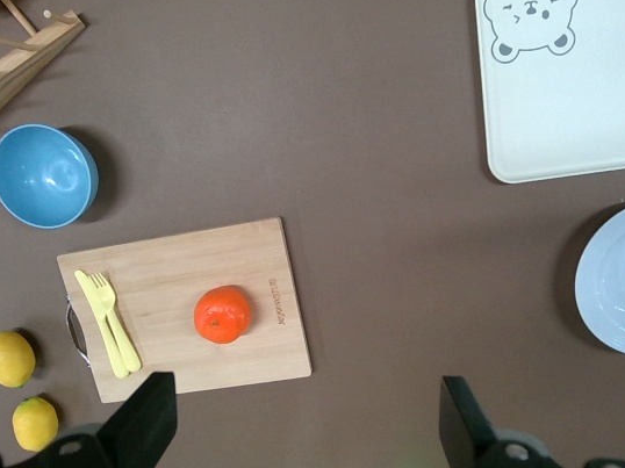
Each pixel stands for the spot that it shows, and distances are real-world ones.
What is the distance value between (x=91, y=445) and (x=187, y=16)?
0.592 m

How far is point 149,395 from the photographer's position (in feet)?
0.447

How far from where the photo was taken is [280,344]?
0.659 metres

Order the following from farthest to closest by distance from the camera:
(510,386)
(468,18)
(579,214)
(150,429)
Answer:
(510,386) > (579,214) > (468,18) > (150,429)

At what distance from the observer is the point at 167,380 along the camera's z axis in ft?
0.487

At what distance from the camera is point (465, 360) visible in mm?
649

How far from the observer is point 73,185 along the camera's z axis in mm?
640

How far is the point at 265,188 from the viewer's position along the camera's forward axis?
0.627 m

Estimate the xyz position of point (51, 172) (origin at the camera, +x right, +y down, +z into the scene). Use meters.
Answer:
(-0.360, -0.085, 0.639)

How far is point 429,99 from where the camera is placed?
0.581 metres

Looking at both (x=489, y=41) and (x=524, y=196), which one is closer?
(x=489, y=41)

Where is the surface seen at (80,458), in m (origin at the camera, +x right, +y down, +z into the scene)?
(-0.053, 0.052, 0.107)

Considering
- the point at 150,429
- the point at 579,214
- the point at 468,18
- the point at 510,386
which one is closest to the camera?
the point at 150,429

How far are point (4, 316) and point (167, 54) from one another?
0.469 metres

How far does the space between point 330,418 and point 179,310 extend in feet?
0.920

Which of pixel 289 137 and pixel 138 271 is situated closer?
pixel 289 137

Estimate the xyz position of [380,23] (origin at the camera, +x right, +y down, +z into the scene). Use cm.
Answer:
(8.7, -26.9, 56.8)

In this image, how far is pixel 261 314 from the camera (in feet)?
2.139

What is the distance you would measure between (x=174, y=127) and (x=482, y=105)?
413mm

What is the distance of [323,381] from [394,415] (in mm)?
120

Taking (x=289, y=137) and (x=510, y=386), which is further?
(x=510, y=386)

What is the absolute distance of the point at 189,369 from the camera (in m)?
0.681

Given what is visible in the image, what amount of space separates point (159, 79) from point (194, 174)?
13.3cm
